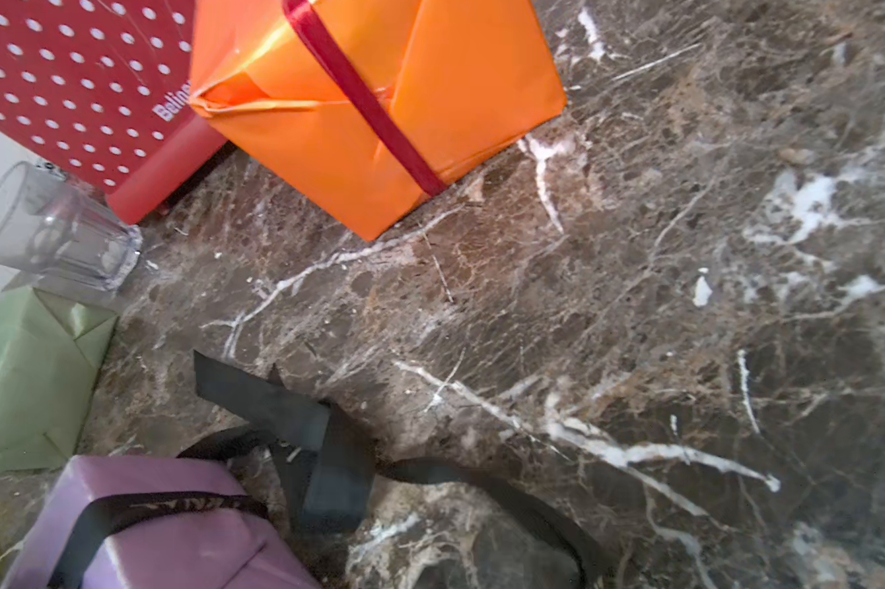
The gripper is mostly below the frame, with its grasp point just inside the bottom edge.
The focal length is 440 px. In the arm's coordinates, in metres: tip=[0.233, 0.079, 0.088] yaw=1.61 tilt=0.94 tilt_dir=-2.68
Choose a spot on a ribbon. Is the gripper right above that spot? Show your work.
Ribbon: pixel (313, 33)
Spot straight below the gripper: (598, 555)
Error right in the image ≈ -0.066 m
Error up in the image ≈ 0.170 m
Image right, in the arm's axes = (cos(yaw), sin(yaw)) = (cos(1.61), sin(1.61)) = (-0.039, 0.999)
Image up, in the arm's axes = (-sin(yaw), cos(yaw)) = (-0.999, -0.039)
Move = error right × image right + error up × image up = -0.066 × (-0.039, 0.999) + 0.170 × (-0.999, -0.039) = (-0.167, -0.073) m
Target = tip + move = (0.233, 0.079) + (-0.167, -0.073) = (0.066, 0.006) m
Length of the move = √((-0.167)² + (-0.073)²) = 0.182 m
Lined up (within 0.02 m)? 0.182 ≥ 0.02, so no
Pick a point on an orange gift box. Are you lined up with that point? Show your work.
Orange gift box: pixel (374, 72)
Spot straight below the gripper: (598, 555)
Error right in the image ≈ -0.057 m
Error up in the image ≈ 0.171 m
Image right, in the arm's axes = (cos(yaw), sin(yaw)) = (cos(1.61), sin(1.61)) = (-0.039, 0.999)
Image up, in the arm's axes = (-sin(yaw), cos(yaw)) = (-0.999, -0.039)
Move = error right × image right + error up × image up = -0.057 × (-0.039, 0.999) + 0.171 × (-0.999, -0.039) = (-0.169, -0.064) m
Target = tip + move = (0.233, 0.079) + (-0.169, -0.064) = (0.064, 0.015) m
Length of the move = √((-0.169)² + (-0.064)²) = 0.181 m
Lined up (within 0.02 m)? 0.181 ≥ 0.02, so no
